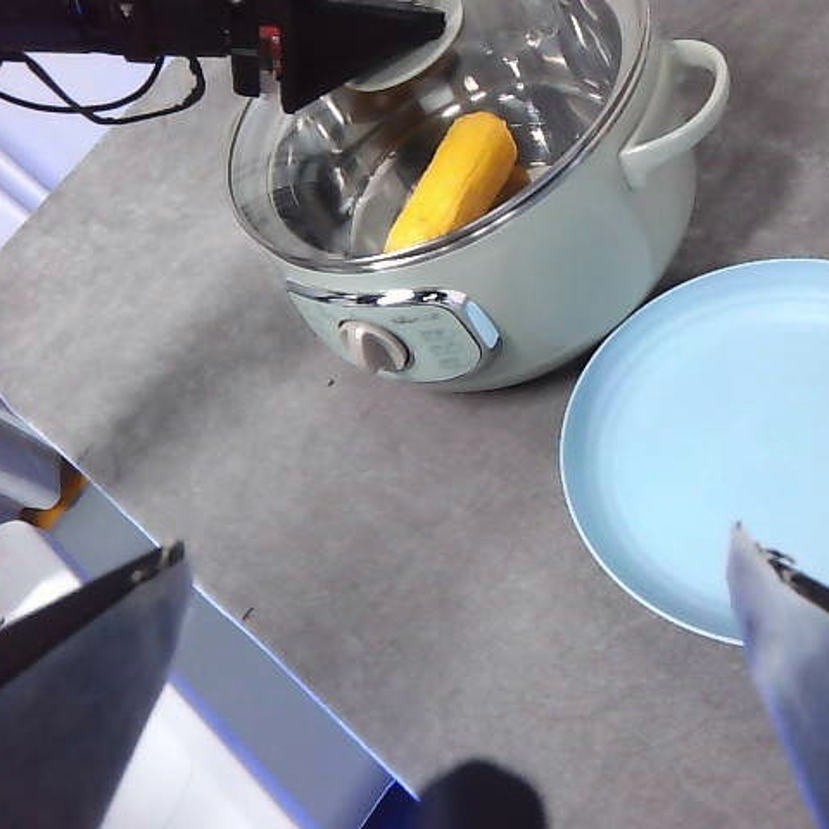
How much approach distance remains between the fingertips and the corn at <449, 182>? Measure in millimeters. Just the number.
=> 348
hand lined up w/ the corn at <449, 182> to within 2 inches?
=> yes
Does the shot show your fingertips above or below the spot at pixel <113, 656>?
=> above
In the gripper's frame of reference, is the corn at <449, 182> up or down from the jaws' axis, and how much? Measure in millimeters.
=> up by 34
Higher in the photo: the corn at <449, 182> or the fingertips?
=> the corn at <449, 182>
